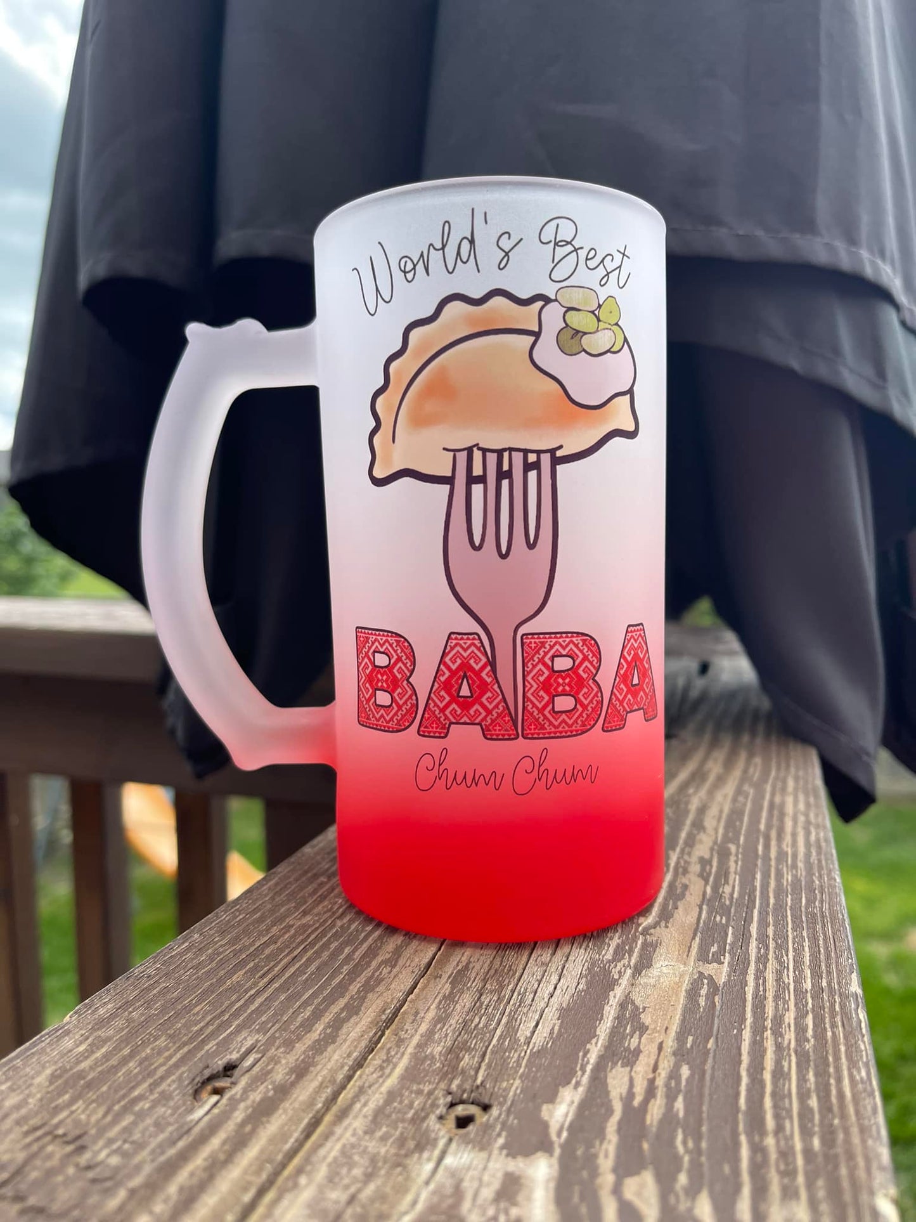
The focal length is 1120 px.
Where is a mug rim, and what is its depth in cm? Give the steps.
Pixel: (489, 181)
Opposite edges: (322, 217), (655, 208)
Apparent size = √((655 − 322)² + (217 − 208)²) = 333 px
Real size ≈ 6.4 cm
Distance from the camera = focal length × real size ÷ apparent size = 1120 × 6.4 ÷ 333 = 21.5 cm
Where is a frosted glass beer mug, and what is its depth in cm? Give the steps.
Pixel: (461, 552)
Opposite edges: (449, 184), (479, 936)
Apparent size = √((479 − 449)² + (936 − 184)²) = 753 px
Real size ≈ 15.0 cm
Distance from the camera = focal length × real size ÷ apparent size = 1120 × 15.0 ÷ 753 = 22.3 cm
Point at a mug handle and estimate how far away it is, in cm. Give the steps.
Pixel: (184, 539)
Opposite edges: (206, 326), (239, 767)
Apparent size = √((239 − 206)² + (767 − 326)²) = 442 px
Real size ≈ 9.5 cm
Distance from the camera = focal length × real size ÷ apparent size = 1120 × 9.5 ÷ 442 = 24.1 cm
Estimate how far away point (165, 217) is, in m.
0.292
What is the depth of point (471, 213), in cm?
21.5
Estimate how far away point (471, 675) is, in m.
0.220
